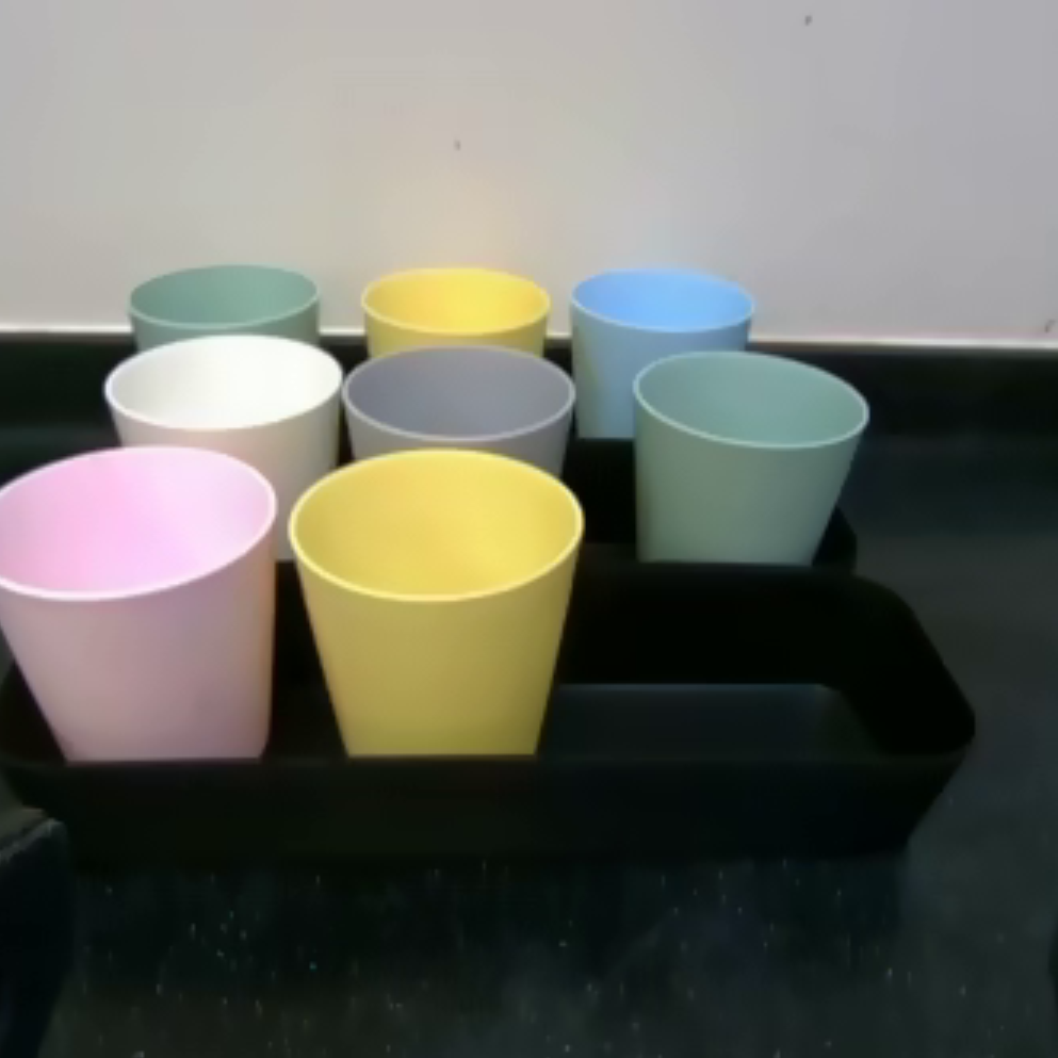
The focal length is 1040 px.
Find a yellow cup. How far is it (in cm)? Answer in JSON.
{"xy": [439, 532], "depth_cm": 29.6}
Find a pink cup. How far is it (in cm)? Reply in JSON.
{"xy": [119, 544], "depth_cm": 27.7}
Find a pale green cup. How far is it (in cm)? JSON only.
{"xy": [771, 401], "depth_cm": 36.2}
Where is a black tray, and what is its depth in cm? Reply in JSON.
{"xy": [672, 778], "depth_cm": 26.0}
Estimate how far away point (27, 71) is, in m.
0.42
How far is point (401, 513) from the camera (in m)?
0.29
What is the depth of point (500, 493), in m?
0.29
